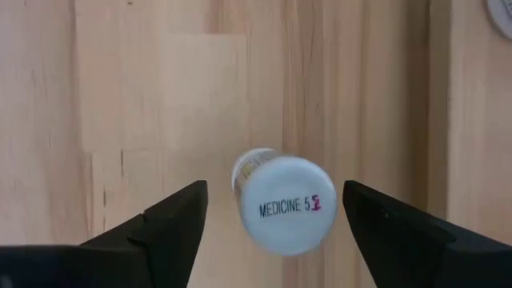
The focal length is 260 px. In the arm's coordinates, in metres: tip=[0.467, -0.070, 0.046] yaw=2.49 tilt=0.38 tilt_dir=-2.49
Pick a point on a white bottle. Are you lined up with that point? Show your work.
White bottle: pixel (283, 187)
Going straight down, the gripper lands at: (279, 189)
Error right in the image ≈ -0.003 m
Error up in the image ≈ 0.004 m
Image right, in the arm's axes = (cos(yaw), sin(yaw)) = (cos(2.49), sin(2.49)) = (-0.795, 0.606)
Image up, in the arm's axes = (-sin(yaw), cos(yaw)) = (-0.606, -0.795)
Move = error right * image right + error up * image up = -0.003 * (-0.795, 0.606) + 0.004 * (-0.606, -0.795) = (0.000, -0.005) m
Goal = tip + move = (0.467, -0.070) + (0.000, -0.005) = (0.467, -0.075) m
Distance to move = sqrt(0.000^2 + (-0.005)^2) = 0.005 m
Lined up (within 0.02 m)? 0.005 < 0.02, so yes
